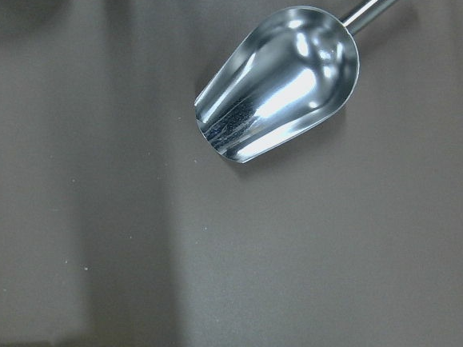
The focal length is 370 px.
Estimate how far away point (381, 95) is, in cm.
34.0
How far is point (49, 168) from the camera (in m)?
0.344
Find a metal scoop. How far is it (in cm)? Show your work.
Position in the image: (289, 77)
Edge pixels: (278, 11), (355, 81)
Size in pixels = sqrt((355 - 278)^2 + (81 - 11)^2) = 104 px
Real size: about 8.5 cm
Distance from the camera = focal length * real size / size in pixels = 370 * 8.5 / 104 = 30.2 cm
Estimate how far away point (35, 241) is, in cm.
34.4
